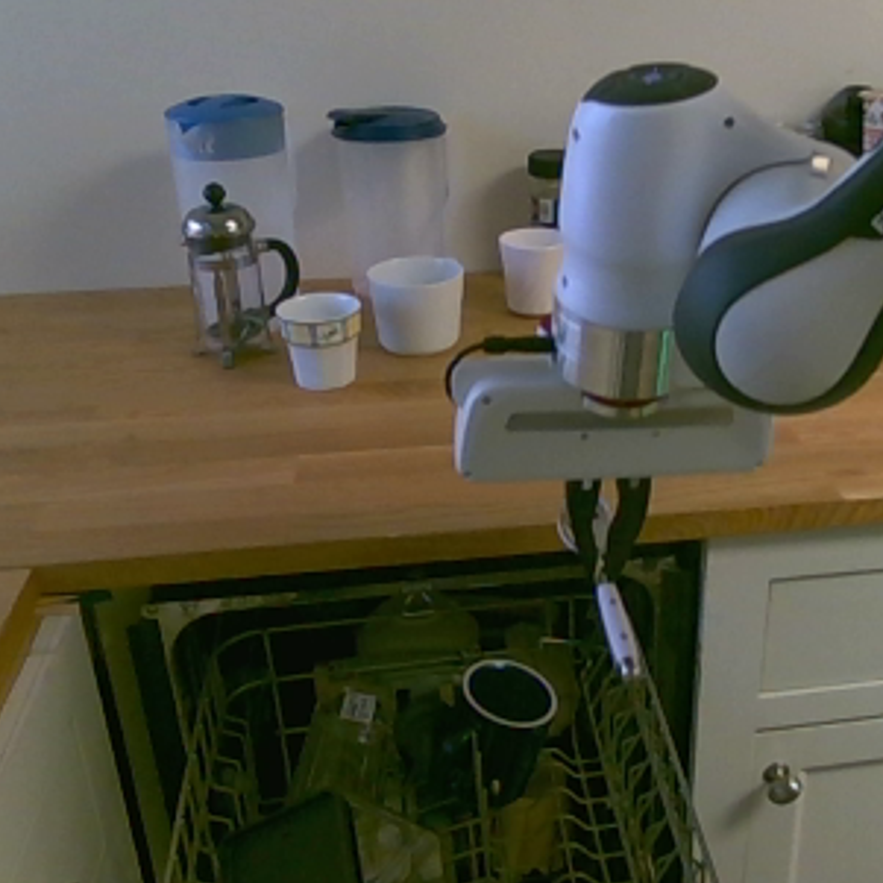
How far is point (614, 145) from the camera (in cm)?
60.3
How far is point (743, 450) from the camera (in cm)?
74.6
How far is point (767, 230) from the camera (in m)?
0.549
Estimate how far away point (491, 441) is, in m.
0.719
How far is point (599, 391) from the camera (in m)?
0.682
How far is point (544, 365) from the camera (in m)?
0.709
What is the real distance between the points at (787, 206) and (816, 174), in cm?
4.9
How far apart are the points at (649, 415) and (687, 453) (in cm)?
3.9
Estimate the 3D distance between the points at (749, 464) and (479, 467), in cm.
17.3
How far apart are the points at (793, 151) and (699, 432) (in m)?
0.194
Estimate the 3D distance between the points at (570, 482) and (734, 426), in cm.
11.0
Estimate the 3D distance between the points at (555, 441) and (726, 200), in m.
0.189
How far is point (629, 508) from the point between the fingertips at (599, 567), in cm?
6.4
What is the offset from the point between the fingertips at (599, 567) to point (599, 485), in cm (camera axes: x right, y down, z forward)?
-0.2, -6.1, -5.7
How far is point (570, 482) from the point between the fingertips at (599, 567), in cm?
8.9
